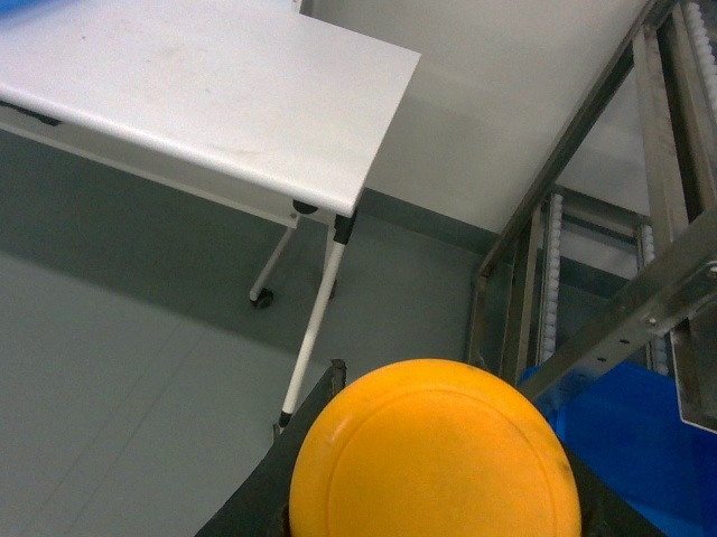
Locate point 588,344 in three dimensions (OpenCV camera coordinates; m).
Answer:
(0.314, 0.089, 0.631)

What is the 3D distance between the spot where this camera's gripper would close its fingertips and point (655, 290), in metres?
0.541

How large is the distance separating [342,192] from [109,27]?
462 mm

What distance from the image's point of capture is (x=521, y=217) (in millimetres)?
1201

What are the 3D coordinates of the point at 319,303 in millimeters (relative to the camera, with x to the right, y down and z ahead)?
(-97, 48, 947)

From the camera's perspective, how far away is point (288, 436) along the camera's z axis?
0.071 m

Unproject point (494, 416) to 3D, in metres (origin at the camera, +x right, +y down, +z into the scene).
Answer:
(0.019, 0.020, 0.065)

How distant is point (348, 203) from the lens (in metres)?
0.529

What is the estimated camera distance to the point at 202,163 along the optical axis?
531 mm

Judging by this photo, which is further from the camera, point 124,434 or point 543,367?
point 124,434

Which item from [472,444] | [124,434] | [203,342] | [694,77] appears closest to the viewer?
[472,444]

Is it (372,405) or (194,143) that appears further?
(194,143)

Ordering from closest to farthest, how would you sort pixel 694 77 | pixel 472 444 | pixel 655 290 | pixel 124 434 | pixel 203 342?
pixel 472 444 < pixel 655 290 < pixel 694 77 < pixel 124 434 < pixel 203 342

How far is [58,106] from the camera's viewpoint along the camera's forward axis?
0.530 meters

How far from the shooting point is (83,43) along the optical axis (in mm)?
620

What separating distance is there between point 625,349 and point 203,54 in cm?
73.6

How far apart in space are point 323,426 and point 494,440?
0.024 m

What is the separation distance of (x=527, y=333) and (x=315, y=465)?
1.023 metres

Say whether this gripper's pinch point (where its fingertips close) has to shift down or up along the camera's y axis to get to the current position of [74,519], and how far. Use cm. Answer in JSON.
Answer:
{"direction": "down", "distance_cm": 44.1}

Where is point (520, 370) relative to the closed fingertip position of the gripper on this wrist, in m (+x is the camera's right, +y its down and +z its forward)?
(0.323, 0.170, 0.864)

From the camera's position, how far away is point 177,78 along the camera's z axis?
614mm

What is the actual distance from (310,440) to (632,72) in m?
1.209

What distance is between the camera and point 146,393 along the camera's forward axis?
1041 mm

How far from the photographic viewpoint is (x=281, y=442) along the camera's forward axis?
7.0cm

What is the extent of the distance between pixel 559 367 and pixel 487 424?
2.279ft

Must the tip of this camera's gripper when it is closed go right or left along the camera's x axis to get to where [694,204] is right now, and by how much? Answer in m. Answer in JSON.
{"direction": "right", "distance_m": 0.425}

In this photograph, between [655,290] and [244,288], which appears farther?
[244,288]
